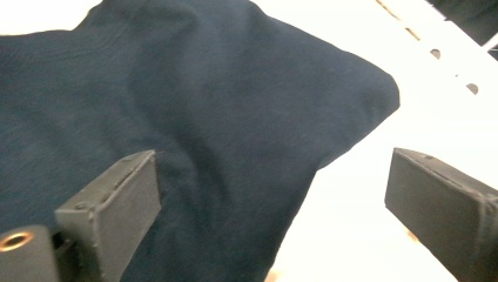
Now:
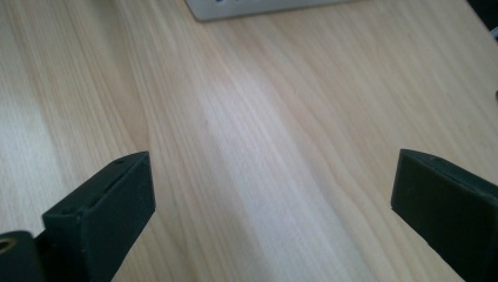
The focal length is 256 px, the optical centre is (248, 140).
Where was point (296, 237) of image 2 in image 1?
out of view
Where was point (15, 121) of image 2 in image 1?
out of view
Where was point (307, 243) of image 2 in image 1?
out of view
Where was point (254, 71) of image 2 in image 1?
out of view
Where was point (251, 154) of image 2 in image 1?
out of view
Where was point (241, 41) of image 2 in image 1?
out of view
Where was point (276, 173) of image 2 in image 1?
out of view
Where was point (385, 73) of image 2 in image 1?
out of view
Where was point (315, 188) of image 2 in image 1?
out of view
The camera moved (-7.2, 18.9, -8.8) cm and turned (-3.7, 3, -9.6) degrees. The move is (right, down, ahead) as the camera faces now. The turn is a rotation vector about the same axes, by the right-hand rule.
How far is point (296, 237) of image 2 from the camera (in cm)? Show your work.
Same point in image 1: out of view, so can't triangulate
Depth: about 15.0 cm
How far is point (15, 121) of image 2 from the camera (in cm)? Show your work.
Same point in image 1: out of view, so can't triangulate
Depth: about 12.1 cm
